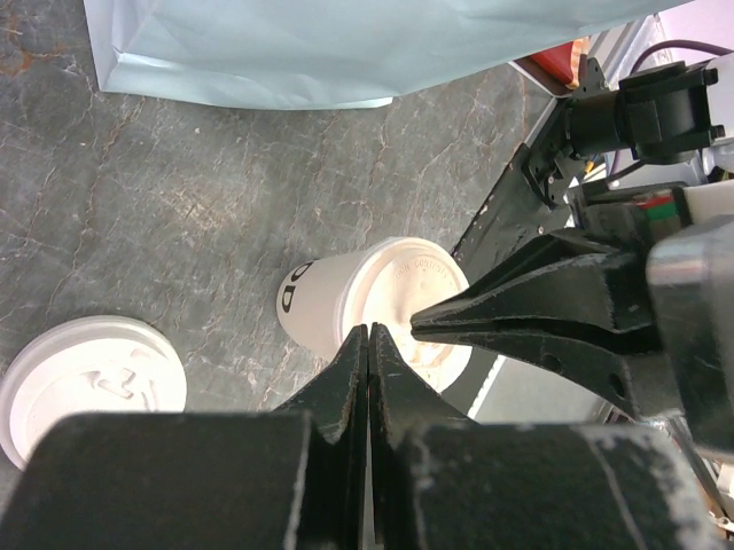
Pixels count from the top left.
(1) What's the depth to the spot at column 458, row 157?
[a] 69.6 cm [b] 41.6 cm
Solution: b
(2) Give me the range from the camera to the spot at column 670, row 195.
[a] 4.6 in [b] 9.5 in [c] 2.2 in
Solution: a
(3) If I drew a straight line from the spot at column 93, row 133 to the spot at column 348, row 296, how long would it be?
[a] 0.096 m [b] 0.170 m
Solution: b
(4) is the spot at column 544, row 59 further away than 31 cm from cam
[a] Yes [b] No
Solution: a
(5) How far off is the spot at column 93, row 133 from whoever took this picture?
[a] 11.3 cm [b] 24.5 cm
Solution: b
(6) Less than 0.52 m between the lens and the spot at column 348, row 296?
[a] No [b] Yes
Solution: b
